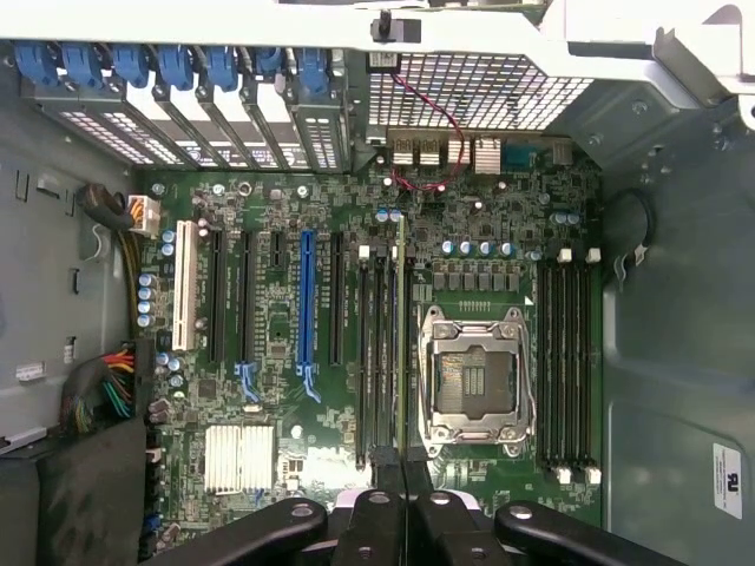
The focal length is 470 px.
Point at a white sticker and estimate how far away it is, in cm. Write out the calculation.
Position in the image: (727, 460)
Opposite edges: (727, 448), (728, 513)
Span in pixels = sqrt((728 - 727)^2 + (513 - 448)^2) = 65 px
Physical span ≈ 2.9 cm
Distance = focal length * physical span / span in pixels = 470 * 2.9 / 65 = 21.0 cm
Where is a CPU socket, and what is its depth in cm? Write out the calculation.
Position in the image: (476, 397)
Opposite edges: (476, 321), (476, 442)
Span in pixels = 442 - 321 = 121 px
Physical span ≈ 8.2 cm
Distance = focal length * physical span / span in pixels = 470 * 8.2 / 121 = 31.9 cm
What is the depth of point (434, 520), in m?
0.091
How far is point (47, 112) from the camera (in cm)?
22.6
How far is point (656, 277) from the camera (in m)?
0.271
